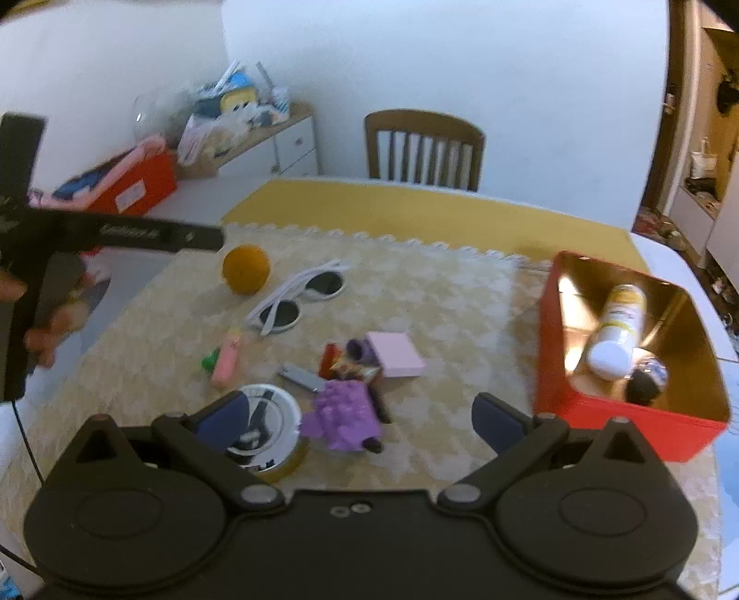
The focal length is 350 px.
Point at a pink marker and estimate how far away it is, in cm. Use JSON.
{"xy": [227, 358], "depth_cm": 29.4}
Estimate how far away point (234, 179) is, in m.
0.67
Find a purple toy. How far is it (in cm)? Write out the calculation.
Location: (344, 416)
Edges: (341, 451), (342, 380)
Span in pixels = √((342 − 341)² + (451 − 380)²) = 71 px
Real span ≈ 4.8 cm
Distance = focal length × real span ÷ span in pixels = 350 × 4.8 ÷ 71 = 23.7 cm
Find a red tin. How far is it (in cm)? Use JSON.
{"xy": [601, 418], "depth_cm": 18.9}
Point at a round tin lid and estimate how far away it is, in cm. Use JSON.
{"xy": [266, 429], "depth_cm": 23.0}
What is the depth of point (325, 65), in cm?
98.7
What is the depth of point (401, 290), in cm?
36.8
